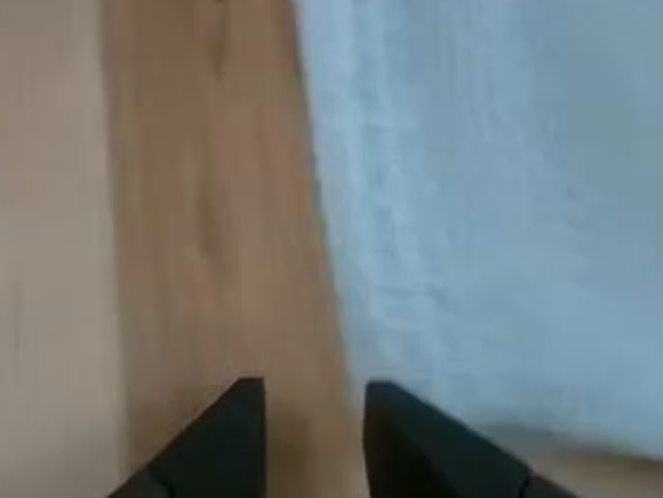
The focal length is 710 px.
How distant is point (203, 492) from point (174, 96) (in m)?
0.074

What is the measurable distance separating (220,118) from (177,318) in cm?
3.8

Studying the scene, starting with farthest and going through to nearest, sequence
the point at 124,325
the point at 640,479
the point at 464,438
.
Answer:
1. the point at 640,479
2. the point at 124,325
3. the point at 464,438

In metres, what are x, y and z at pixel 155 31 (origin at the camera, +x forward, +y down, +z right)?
(0.121, -0.037, -0.030)

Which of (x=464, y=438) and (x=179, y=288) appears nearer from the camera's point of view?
(x=464, y=438)

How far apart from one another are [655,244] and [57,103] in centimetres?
16.1

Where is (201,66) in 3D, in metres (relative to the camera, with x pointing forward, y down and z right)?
(0.125, -0.032, -0.023)

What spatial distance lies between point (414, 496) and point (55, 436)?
48mm

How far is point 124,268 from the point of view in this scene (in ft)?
0.344

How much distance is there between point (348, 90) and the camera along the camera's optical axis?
14.2 cm

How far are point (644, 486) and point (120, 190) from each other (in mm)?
145

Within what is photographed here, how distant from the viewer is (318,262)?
0.129 m

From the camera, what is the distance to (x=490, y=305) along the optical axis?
5.84 inches

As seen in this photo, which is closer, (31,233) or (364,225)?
(31,233)

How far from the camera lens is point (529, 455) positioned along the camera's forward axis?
0.151 meters

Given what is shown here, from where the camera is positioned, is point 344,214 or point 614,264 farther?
point 614,264

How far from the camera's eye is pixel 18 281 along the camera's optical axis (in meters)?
0.094

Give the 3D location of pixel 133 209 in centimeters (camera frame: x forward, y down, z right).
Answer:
(10.8, -0.6, -3.1)

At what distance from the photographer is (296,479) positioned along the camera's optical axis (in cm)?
11.4

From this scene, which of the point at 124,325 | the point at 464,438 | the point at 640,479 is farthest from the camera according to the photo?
the point at 640,479

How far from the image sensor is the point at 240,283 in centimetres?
11.8

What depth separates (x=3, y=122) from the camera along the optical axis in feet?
0.324
